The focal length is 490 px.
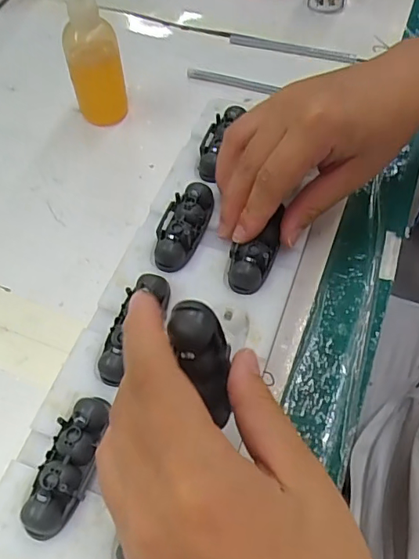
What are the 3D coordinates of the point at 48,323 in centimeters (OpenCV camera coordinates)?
(-9.7, 2.7, 29.5)

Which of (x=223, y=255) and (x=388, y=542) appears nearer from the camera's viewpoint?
(x=223, y=255)

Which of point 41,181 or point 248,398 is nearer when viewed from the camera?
point 248,398

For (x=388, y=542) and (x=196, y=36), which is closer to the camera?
(x=388, y=542)

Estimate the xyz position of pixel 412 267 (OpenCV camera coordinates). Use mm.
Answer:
(504, -30, 1226)

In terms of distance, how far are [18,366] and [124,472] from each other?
14.5cm

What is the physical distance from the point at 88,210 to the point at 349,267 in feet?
0.593

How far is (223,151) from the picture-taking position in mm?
292

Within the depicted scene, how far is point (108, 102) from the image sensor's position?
375 millimetres

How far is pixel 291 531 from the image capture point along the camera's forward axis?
0.140m

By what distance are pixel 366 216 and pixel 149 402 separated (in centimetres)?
23.1

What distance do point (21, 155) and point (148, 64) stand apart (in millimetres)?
135

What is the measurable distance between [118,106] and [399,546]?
1.227ft

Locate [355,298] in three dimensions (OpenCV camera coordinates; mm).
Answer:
(88, 12, 297)

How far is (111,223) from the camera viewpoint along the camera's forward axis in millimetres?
337

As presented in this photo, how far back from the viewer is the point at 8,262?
319 millimetres

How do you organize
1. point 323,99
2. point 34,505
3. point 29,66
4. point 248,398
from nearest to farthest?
1. point 248,398
2. point 34,505
3. point 323,99
4. point 29,66

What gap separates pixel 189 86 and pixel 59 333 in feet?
0.777

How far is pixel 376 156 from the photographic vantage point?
263 millimetres

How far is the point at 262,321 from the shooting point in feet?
0.881

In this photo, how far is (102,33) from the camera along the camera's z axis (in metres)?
0.342

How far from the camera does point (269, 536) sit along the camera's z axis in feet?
0.444

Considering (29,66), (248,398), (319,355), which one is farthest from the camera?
(29,66)
